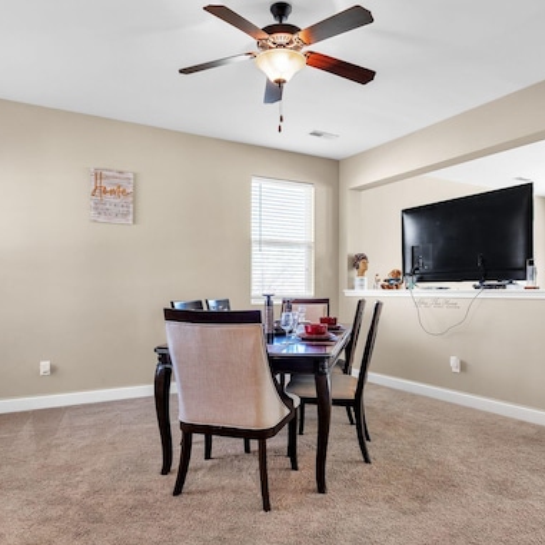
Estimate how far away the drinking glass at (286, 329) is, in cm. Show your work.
Edges: (286, 311), (288, 342)
Physical span ≈ 20.6 cm
Span in the image = √((288 − 286)² + (342 − 311)²) = 31 px
Focal length ≈ 450 px
Depth = focal length × physical span ÷ span in the image = 450 × 20.6 ÷ 31 = 299.0 cm
